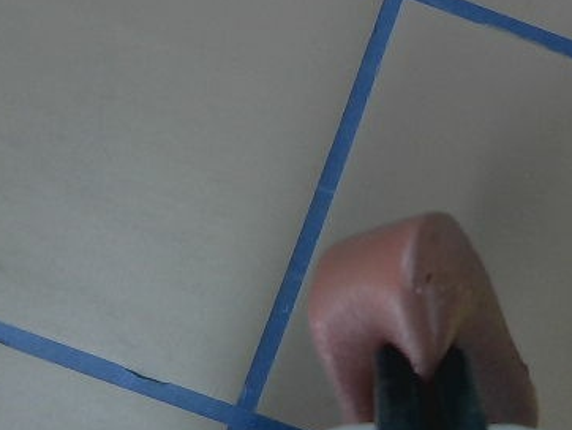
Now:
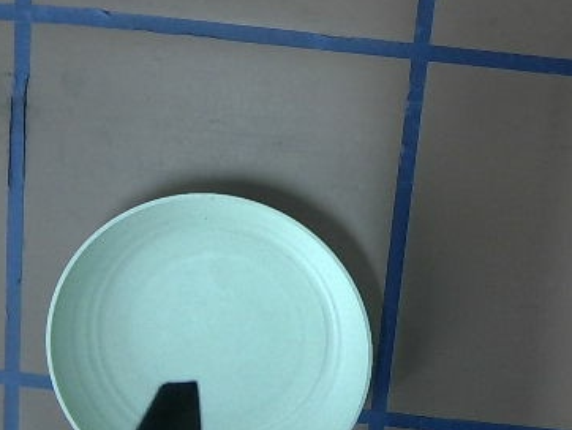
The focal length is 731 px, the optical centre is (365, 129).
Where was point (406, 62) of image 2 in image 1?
[221, 427]
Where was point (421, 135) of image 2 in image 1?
out of view
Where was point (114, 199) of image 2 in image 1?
out of view
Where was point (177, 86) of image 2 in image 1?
out of view
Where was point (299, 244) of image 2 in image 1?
out of view
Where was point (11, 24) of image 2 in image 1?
out of view
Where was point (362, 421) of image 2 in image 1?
out of view
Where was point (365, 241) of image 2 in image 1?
out of view
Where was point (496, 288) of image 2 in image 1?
out of view
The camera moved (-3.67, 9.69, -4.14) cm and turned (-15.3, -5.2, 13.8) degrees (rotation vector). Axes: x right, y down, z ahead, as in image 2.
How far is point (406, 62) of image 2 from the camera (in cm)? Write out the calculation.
Same point in image 1: (221, 427)
Lens distortion: small
Corrected for the turn = (221, 427) rotated by (15.3, 5.2, -13.8) degrees = (343, 233)
Disparity in y = 233 - 62 = 171 px
Pixels from centre = 233 - 129 = 104 px
Depth = (focal length · move down - pixels from centre · move ahead) / disparity = (731 · 9.69 - 104 · (-4.14)) / 171 = (7083.39 - (-430.56)) / 171 = 7513.95 / 171 = 43.9 cm
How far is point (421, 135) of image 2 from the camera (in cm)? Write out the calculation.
Same point in image 1: out of view, so can't triangulate
Estimated depth ≈ 44.8 cm
